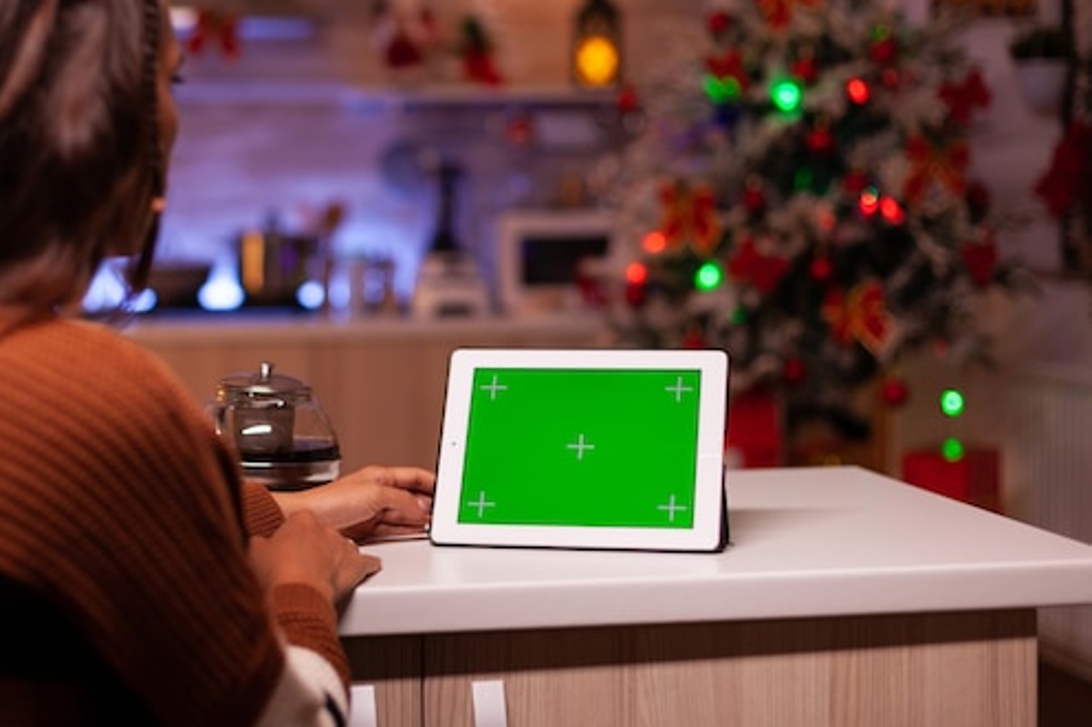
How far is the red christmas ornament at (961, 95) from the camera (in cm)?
427.0
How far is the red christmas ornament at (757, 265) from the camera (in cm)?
420.7
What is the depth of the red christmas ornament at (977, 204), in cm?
435.9
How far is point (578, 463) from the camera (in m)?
1.616
